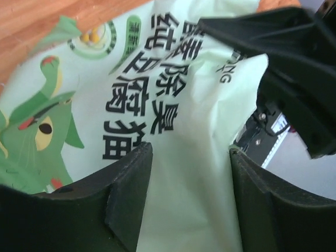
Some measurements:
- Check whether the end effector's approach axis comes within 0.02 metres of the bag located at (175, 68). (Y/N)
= N.
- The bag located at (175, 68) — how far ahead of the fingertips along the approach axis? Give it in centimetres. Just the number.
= 4.3
